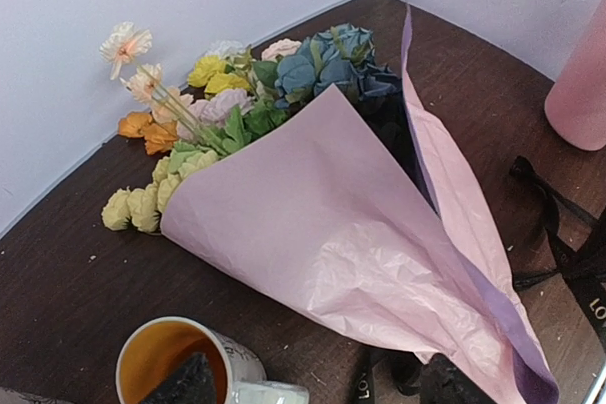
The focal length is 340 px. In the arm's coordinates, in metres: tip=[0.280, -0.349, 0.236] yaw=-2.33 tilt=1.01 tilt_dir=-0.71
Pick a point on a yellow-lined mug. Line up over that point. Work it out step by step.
Yellow-lined mug: pixel (161, 344)
Spot straight below the gripper: (334, 389)
Offset right in the image: about -0.127 m
Offset up in the image: about 0.022 m
Image right, in the arm's axes = (cos(yaw), sin(yaw)) = (cos(-2.33), sin(-2.33)) = (-0.688, -0.725)
Image up, in the arm's axes = (-sin(yaw), cos(yaw)) = (0.725, -0.688)
Move = offset right * image right + offset up * image up = -0.127 * (-0.688, -0.725) + 0.022 * (0.725, -0.688) = (0.103, 0.077) m
Target = tip + move = (0.280, -0.349) + (0.103, 0.077) = (0.383, -0.272) m
Length of the move = sqrt(0.103^2 + 0.077^2) = 0.129 m
Lined up before the move (within 0.02 m)? 0.129 >= 0.02, so no
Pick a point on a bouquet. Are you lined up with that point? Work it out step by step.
Bouquet: pixel (310, 179)
Spot straight below the gripper: (334, 389)
Offset right in the image: about -0.017 m
Offset up in the image: about 0.177 m
Image right, in the arm's axes = (cos(yaw), sin(yaw)) = (cos(-2.33), sin(-2.33)) = (-0.688, -0.725)
Image up, in the arm's axes = (-sin(yaw), cos(yaw)) = (0.725, -0.688)
Move = offset right * image right + offset up * image up = -0.017 * (-0.688, -0.725) + 0.177 * (0.725, -0.688) = (0.140, -0.109) m
Target = tip + move = (0.280, -0.349) + (0.140, -0.109) = (0.420, -0.458) m
Length of the move = sqrt(0.140^2 + (-0.109)^2) = 0.177 m
Lined up (within 0.02 m)? 0.177 >= 0.02, so no
